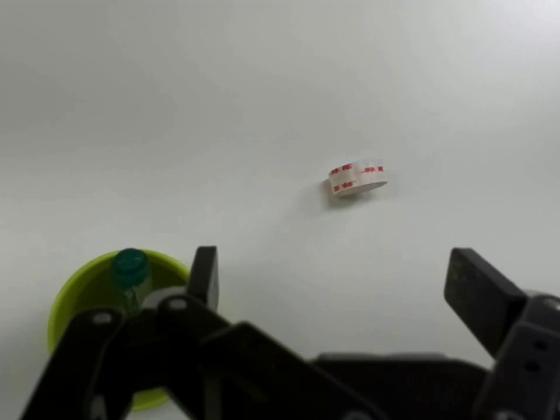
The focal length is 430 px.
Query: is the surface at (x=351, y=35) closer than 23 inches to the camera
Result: Yes
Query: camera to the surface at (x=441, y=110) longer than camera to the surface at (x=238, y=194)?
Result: Yes
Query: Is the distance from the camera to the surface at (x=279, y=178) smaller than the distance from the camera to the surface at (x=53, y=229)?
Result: No
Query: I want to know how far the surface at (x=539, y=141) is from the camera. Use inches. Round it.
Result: 17 inches
